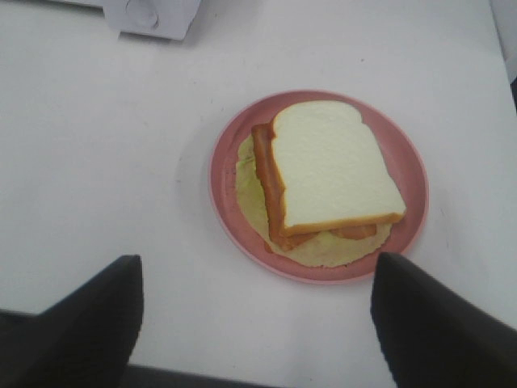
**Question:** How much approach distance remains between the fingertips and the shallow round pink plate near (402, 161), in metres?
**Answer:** Roughly 0.279 m.

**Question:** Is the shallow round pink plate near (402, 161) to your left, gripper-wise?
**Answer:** No.

